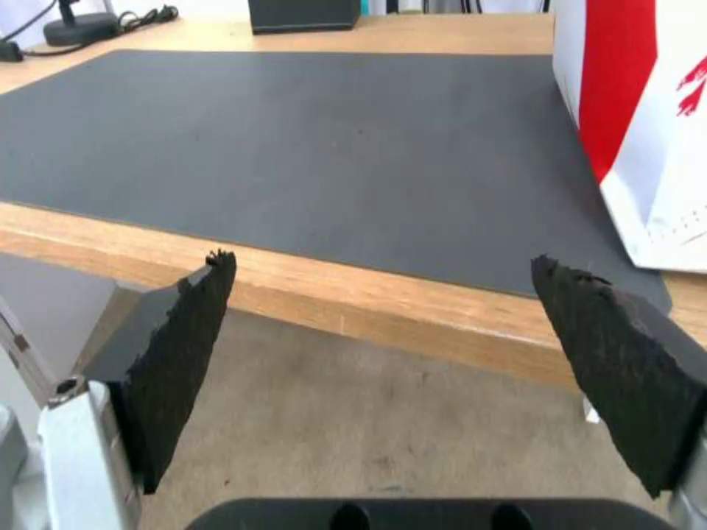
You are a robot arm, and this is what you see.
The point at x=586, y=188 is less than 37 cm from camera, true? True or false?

True

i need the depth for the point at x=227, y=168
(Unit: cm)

30.1 cm

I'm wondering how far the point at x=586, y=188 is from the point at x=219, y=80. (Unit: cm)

43.5 cm

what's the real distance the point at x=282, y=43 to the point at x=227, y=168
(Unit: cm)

35.8 cm

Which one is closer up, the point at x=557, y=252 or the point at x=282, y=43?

The point at x=557, y=252

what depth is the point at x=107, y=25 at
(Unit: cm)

73.3 cm

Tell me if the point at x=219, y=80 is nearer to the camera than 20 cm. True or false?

False

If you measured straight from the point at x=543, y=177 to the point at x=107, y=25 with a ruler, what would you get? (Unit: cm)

87.9 cm

